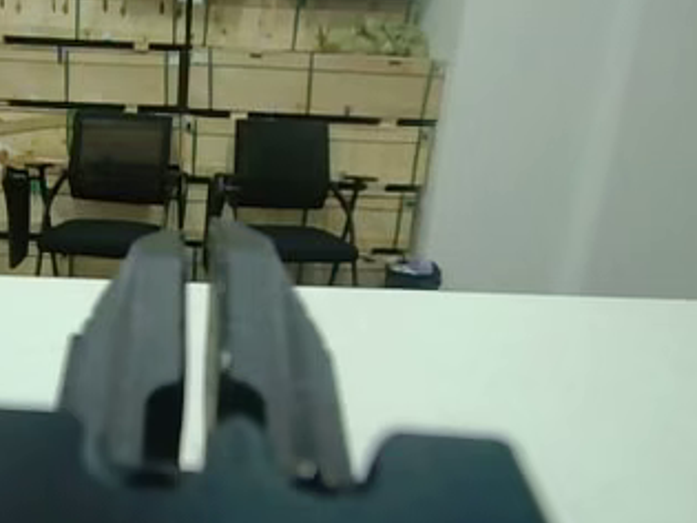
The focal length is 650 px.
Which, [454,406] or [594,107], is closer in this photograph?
[454,406]

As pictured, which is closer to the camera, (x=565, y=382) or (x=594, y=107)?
(x=565, y=382)

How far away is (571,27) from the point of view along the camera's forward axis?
2505 mm

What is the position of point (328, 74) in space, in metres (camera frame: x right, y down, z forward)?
(-0.085, -0.746, 2.708)

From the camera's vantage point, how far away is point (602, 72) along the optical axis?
2540mm

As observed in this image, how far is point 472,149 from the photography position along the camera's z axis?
8.477ft

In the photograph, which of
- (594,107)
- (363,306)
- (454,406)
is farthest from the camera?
(594,107)

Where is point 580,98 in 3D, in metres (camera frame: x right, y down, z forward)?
(0.782, -0.560, 2.558)

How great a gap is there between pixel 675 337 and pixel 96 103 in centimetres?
248.9

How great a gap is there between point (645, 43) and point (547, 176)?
51.1 centimetres

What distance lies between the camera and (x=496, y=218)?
103.89 inches

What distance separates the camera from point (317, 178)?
256.7 cm

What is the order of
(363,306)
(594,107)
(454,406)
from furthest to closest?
(594,107) > (363,306) > (454,406)

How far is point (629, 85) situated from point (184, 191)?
1.623 metres

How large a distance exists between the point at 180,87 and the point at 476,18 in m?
1.126

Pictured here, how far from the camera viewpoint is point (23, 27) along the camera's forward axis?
99.32 inches

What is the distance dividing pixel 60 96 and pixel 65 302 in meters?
2.376

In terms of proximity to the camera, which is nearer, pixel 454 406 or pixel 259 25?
pixel 454 406

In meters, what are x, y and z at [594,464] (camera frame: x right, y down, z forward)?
(0.131, 0.111, 0.390)

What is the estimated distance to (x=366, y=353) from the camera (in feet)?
1.676

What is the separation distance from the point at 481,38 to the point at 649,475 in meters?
2.311

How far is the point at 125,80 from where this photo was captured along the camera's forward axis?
8.587 ft

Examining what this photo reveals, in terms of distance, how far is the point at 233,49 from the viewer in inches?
105.53
